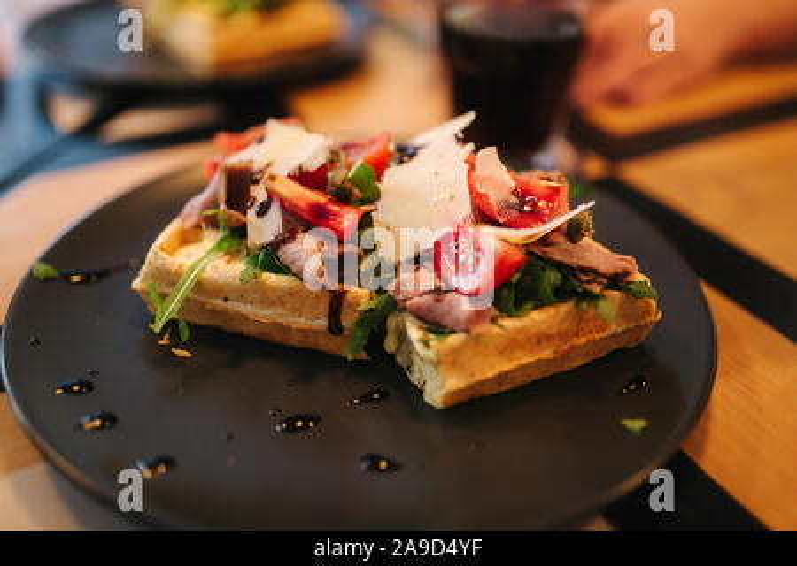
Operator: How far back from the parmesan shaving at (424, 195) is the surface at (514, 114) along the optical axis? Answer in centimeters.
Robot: 14.5
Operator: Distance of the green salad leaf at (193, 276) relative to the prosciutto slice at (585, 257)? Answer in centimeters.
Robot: 14.2
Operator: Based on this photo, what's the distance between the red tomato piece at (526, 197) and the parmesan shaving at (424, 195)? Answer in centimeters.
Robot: 3.8
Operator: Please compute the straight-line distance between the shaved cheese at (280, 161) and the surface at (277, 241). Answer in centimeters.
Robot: 3.6
